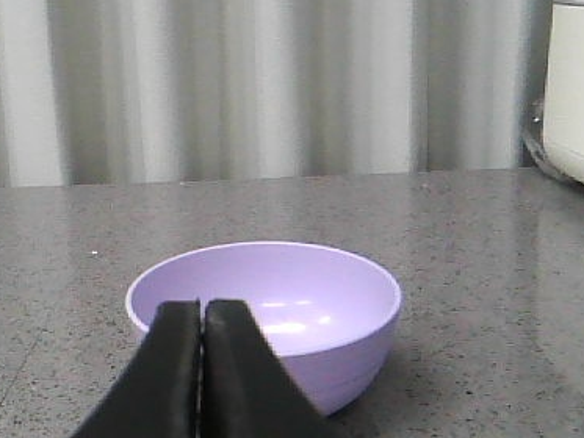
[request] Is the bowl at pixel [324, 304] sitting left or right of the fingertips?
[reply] Right, judging by the image.
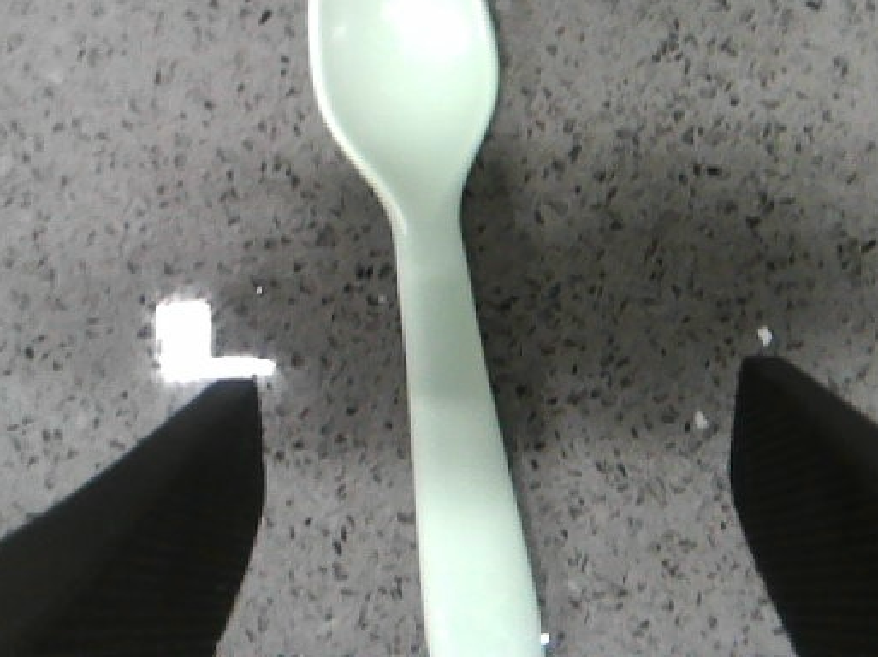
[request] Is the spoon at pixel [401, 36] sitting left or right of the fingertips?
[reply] Left, judging by the image.
